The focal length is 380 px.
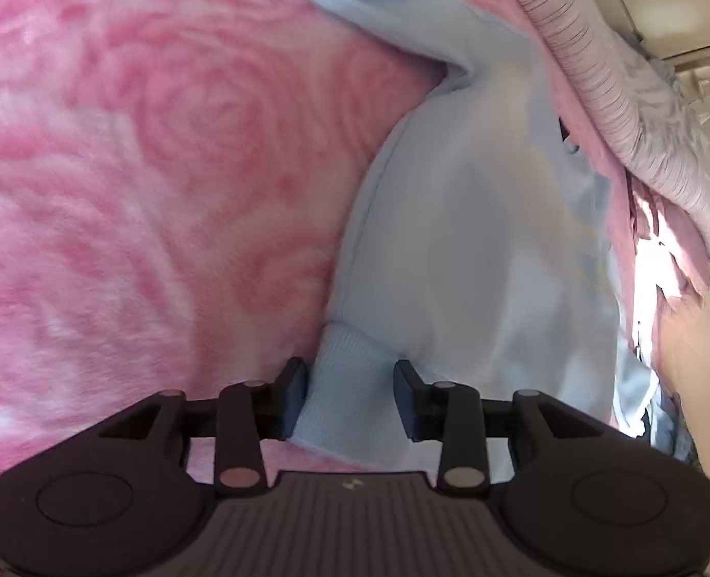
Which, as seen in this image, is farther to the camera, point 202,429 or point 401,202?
point 401,202

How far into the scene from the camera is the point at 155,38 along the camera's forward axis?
12.4 centimetres

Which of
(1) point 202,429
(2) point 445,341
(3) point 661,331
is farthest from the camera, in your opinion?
(3) point 661,331

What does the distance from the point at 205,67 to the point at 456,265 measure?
0.496 ft

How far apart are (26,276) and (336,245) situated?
12.8cm

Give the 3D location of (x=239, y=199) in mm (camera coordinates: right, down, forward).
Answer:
(-46, -35, 145)

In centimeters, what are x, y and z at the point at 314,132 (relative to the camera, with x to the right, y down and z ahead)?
(-1.9, -7.5, 17.6)

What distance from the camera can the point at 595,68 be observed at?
512 mm

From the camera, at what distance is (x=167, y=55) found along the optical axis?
0.13 meters

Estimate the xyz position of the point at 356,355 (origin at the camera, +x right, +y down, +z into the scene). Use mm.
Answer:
(0, 27, 154)

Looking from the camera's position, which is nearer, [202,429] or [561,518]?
[561,518]

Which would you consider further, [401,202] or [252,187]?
[401,202]

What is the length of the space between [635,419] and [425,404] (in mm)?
743

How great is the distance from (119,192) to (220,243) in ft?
0.14

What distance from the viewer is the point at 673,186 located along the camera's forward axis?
65.6 cm

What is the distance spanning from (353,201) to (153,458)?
0.15 metres

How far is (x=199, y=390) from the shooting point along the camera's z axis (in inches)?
4.92

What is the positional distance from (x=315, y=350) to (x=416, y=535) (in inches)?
4.36

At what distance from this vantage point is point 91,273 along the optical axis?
104 mm

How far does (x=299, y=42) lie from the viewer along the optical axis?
7.03 inches

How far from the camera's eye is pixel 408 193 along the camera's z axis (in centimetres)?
18.3

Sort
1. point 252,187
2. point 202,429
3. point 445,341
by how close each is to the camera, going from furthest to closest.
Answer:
point 445,341 > point 252,187 > point 202,429

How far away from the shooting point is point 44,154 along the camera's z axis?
0.09m
